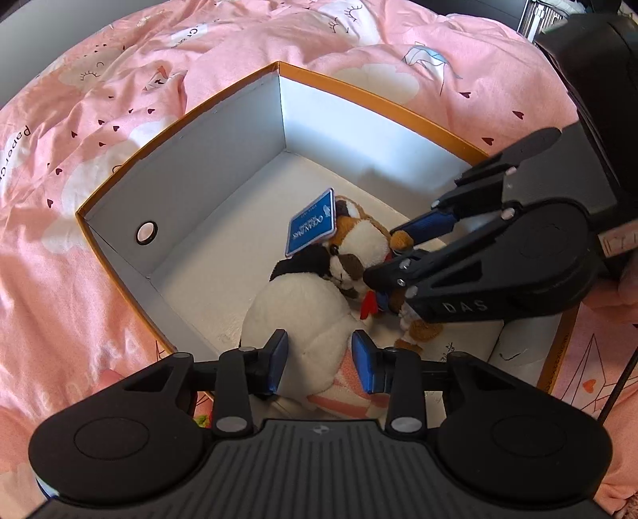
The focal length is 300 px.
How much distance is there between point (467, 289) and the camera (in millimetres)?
102

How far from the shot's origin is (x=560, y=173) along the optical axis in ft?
0.311

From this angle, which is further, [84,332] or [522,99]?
[522,99]

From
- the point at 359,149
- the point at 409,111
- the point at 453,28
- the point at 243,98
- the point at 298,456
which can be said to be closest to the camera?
the point at 298,456

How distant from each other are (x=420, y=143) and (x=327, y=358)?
0.561 ft

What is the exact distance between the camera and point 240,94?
8.63 inches

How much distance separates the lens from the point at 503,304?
0.095m

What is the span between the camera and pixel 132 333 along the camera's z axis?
0.721 ft

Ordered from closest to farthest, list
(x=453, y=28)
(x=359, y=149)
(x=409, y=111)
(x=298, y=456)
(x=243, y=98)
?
(x=298, y=456)
(x=409, y=111)
(x=243, y=98)
(x=359, y=149)
(x=453, y=28)

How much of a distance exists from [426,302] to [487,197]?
83mm

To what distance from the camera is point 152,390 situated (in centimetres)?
7.5

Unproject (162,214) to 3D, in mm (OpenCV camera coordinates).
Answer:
(-137, -46, 231)

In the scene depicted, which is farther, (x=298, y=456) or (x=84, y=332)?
(x=84, y=332)

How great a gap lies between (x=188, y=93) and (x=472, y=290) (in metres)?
0.422

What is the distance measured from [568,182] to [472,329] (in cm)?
17.3

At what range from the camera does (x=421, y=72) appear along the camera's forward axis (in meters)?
0.297

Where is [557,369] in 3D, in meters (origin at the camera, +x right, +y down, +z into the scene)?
(0.124, 0.054, 0.112)

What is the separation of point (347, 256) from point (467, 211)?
0.279ft

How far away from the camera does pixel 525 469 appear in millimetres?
38

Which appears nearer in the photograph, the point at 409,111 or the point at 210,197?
the point at 409,111

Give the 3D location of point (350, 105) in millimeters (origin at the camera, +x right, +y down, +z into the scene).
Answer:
(25, -134, 222)

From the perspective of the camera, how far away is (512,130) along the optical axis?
0.274 meters

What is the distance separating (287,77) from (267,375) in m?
0.252
